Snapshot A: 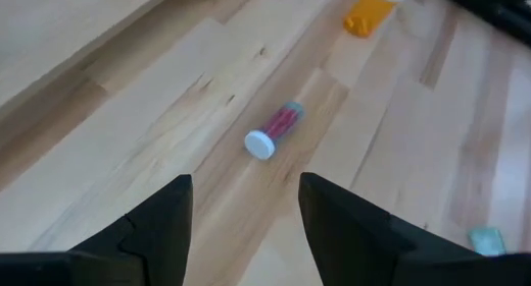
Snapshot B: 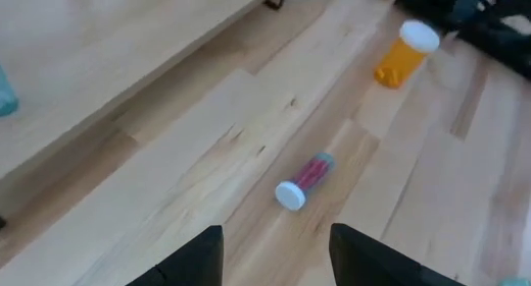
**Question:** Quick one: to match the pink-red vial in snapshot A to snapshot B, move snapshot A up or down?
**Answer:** down

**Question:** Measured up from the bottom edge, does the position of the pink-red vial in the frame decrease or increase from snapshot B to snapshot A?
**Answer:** increase

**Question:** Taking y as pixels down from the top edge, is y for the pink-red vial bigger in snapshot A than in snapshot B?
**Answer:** no

